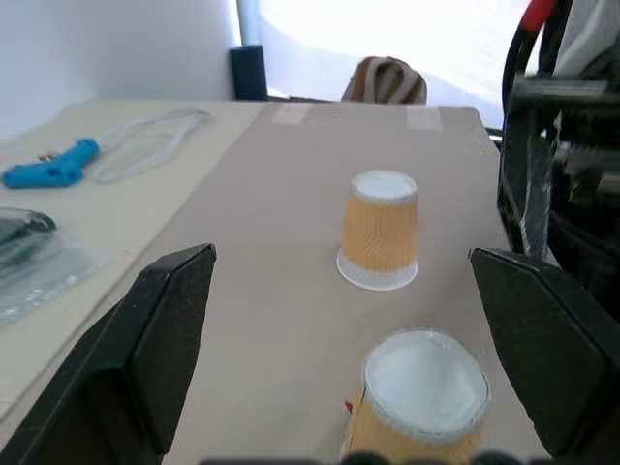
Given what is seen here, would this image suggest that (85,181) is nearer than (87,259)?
No

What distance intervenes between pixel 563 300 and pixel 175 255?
0.08m

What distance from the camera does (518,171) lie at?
12.6 centimetres

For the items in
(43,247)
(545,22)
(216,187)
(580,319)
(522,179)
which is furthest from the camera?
(216,187)

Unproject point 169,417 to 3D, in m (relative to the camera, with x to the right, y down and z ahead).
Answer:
(-0.026, 0.034, 0.071)

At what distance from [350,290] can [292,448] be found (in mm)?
140

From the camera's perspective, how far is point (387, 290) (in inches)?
12.86

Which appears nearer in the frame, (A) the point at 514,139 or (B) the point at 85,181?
(A) the point at 514,139

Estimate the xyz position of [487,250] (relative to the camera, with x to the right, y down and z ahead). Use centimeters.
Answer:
(4.6, 0.4, 9.8)

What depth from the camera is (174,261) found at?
8.3 centimetres

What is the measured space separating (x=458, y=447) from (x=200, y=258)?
0.420 ft

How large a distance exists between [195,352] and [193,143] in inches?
22.70

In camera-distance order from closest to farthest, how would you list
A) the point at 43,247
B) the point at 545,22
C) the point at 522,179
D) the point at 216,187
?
the point at 522,179 < the point at 545,22 < the point at 43,247 < the point at 216,187

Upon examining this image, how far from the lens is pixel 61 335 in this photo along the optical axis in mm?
296

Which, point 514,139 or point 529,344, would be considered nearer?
point 529,344

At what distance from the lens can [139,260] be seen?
371 millimetres

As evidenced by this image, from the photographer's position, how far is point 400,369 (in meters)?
0.16

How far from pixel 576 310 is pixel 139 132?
71.2cm

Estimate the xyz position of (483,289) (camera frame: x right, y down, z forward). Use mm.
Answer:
(45, 14, 98)

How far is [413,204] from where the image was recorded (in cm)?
30.2

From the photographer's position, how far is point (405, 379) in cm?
16.0

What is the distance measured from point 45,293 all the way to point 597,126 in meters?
0.40

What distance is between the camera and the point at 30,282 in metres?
0.34
